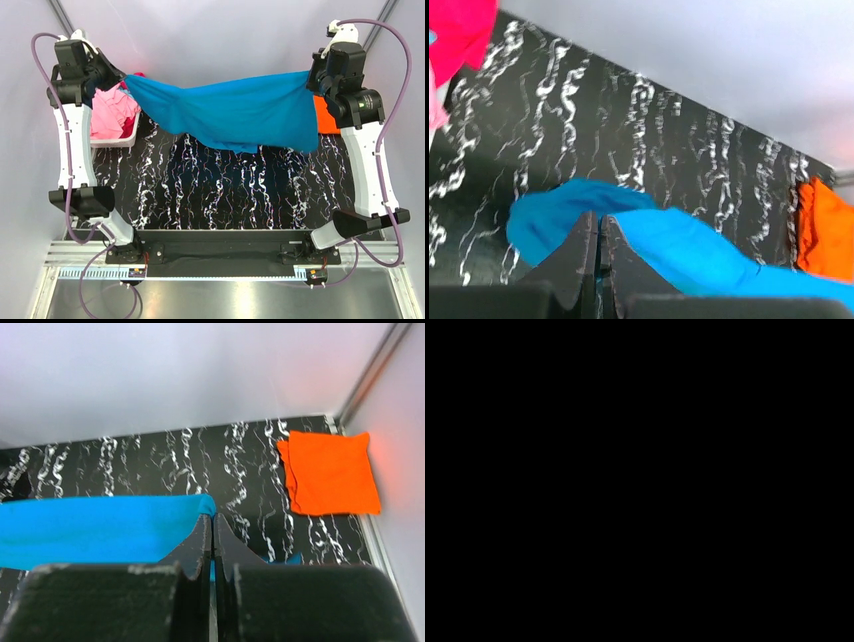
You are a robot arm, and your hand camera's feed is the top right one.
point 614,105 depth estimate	649 mm.
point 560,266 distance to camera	87 mm.
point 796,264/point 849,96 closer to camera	Point 849,96.
